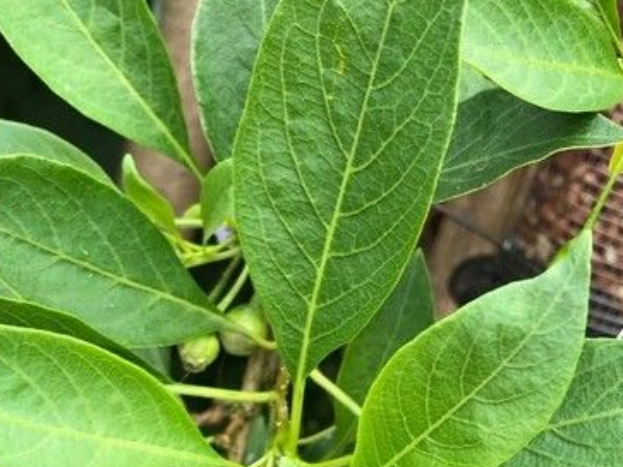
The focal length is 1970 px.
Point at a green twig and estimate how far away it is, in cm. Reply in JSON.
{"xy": [222, 394], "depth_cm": 56.0}
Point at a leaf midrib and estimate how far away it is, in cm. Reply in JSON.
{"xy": [31, 424], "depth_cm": 47.2}
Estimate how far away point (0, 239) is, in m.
0.53
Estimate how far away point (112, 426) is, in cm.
49.1
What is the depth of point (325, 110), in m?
0.48
